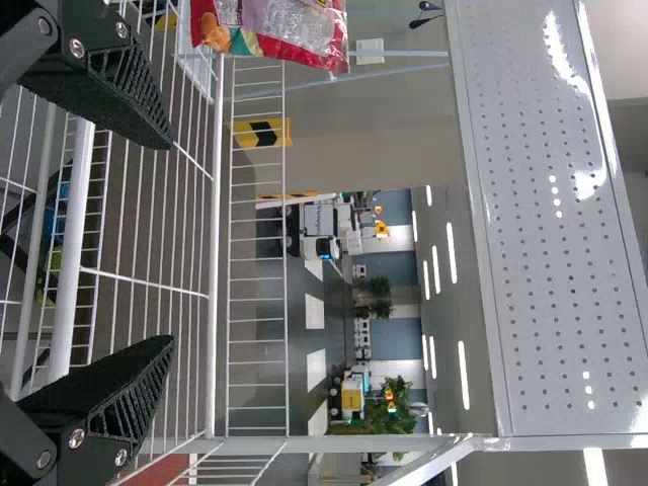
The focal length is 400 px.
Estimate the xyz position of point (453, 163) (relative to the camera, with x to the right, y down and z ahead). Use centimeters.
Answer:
(62.4, -38.8, 199.7)

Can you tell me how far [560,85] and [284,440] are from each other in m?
0.59

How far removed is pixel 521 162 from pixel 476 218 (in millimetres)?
99

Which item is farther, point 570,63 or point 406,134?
point 406,134

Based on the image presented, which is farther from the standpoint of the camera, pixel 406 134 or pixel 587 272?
pixel 406 134

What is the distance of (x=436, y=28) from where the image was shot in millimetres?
1694

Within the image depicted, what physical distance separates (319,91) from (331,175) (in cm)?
50.9

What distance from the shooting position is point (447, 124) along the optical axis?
1.63 metres

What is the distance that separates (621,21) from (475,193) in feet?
5.43

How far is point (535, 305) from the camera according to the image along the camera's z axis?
1.570 ft

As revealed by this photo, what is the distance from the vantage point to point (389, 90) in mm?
1663

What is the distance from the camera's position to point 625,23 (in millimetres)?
1573

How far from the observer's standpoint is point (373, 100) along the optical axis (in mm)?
1666

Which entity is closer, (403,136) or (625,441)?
(625,441)

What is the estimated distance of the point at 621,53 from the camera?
154.5cm

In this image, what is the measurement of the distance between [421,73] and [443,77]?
0.09 metres

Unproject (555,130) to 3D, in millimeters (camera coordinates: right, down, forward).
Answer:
(301, -147, 525)

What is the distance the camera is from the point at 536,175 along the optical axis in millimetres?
514

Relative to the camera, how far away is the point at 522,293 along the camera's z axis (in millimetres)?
483

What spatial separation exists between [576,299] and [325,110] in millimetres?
1399

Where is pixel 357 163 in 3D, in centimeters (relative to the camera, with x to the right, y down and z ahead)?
(14.5, -38.1, 197.1)
